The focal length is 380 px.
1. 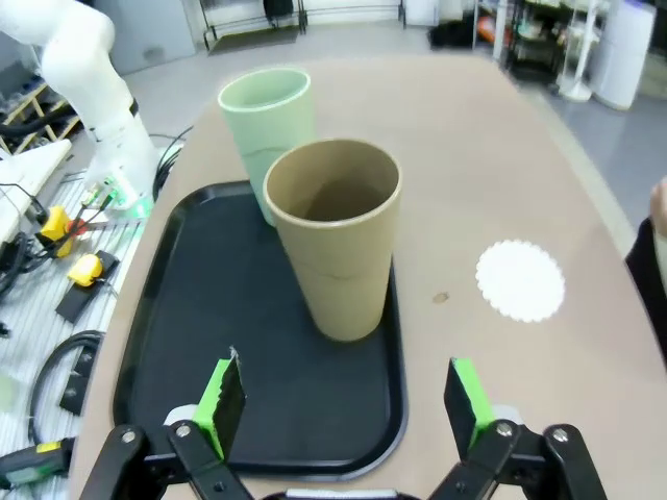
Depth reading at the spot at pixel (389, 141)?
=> Approximately 510 millimetres
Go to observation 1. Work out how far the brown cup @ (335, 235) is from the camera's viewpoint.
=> Approximately 204 millimetres
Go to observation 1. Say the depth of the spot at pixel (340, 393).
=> Approximately 301 millimetres
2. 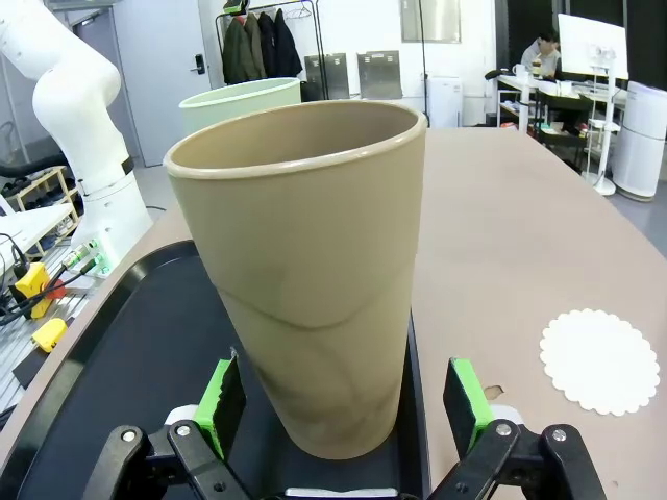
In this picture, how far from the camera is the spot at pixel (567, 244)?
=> Approximately 320 millimetres
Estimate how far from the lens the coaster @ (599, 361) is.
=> Approximately 204 millimetres
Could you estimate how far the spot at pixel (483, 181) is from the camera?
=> Approximately 451 millimetres
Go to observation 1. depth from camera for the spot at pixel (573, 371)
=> Approximately 288 millimetres
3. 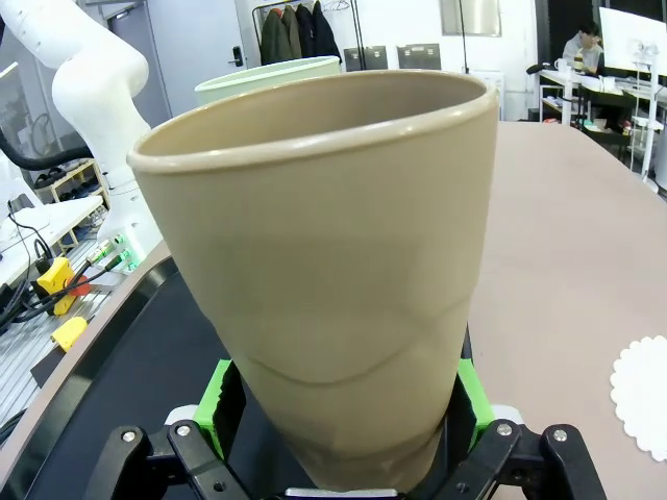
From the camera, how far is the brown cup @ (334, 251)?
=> Approximately 63 millimetres
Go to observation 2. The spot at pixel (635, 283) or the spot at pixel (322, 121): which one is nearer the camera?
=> The spot at pixel (322, 121)
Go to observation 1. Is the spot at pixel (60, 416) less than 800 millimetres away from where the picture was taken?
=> Yes
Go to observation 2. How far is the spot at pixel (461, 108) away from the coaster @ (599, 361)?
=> Approximately 3909 millimetres
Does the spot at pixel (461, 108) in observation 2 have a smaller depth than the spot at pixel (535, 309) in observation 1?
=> No
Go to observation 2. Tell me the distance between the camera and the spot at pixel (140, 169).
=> Approximately 3856 millimetres
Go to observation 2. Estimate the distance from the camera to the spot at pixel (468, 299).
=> Approximately 276 millimetres
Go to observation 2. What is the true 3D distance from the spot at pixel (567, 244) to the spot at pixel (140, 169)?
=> Approximately 4443 millimetres
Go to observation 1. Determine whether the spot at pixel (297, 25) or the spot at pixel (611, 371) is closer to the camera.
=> The spot at pixel (611, 371)
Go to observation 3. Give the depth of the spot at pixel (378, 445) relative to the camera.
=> Approximately 106 millimetres
